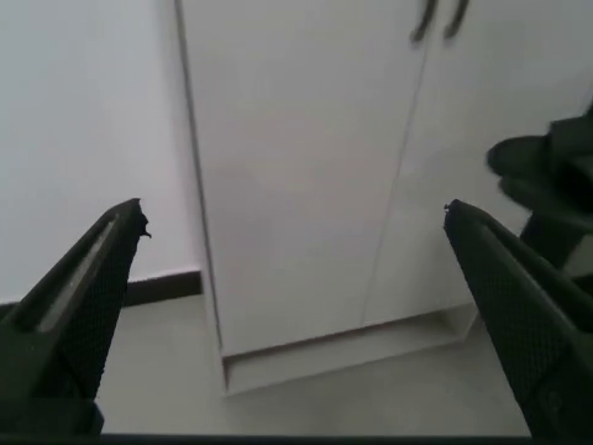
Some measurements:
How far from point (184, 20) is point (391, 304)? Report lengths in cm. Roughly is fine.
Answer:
60 cm
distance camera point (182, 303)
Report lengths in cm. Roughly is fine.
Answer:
90 cm
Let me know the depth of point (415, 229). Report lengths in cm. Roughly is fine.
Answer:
64 cm
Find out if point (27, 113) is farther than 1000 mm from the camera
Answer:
no
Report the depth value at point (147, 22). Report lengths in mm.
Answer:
580 mm
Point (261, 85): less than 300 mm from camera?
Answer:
no
